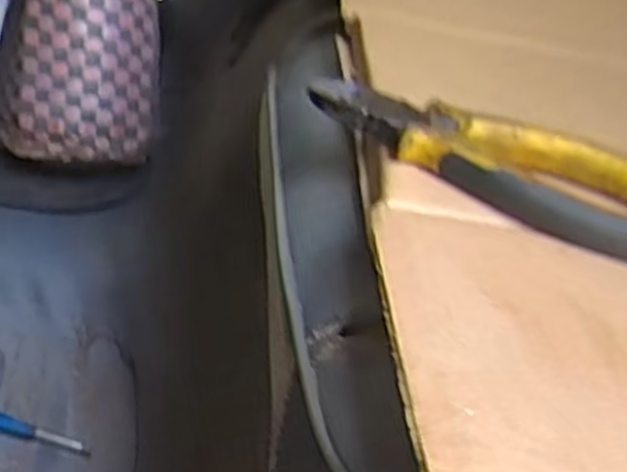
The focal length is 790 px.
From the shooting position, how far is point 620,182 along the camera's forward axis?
329 millimetres

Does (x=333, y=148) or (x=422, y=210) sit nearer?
(x=422, y=210)

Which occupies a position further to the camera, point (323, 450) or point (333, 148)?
point (333, 148)

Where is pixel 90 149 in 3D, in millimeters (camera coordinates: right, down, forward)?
(-241, -93, 840)

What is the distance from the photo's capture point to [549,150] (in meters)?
0.331

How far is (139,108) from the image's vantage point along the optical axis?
86.8 centimetres

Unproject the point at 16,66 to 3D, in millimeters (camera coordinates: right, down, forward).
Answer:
(-314, -180, 822)

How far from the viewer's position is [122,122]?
0.849 m

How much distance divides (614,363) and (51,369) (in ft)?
2.012

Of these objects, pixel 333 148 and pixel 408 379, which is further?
pixel 333 148

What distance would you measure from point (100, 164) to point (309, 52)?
41.3 cm

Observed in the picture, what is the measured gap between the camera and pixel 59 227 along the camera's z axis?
0.859 meters

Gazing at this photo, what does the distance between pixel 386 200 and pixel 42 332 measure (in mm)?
563

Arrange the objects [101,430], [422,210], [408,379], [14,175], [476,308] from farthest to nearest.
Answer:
[14,175], [101,430], [422,210], [476,308], [408,379]

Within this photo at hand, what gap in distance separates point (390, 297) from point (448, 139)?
8.6cm

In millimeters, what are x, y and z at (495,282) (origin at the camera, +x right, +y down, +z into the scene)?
(60, 16, 264)

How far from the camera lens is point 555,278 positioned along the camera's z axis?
0.278 metres

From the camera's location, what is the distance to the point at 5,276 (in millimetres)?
809

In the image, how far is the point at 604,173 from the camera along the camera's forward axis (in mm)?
331

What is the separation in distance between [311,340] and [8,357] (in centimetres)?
54.8

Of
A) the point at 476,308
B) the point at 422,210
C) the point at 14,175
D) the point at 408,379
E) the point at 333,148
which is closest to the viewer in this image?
the point at 408,379

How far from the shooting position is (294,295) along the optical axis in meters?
0.314

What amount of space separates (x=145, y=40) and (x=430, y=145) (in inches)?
24.08
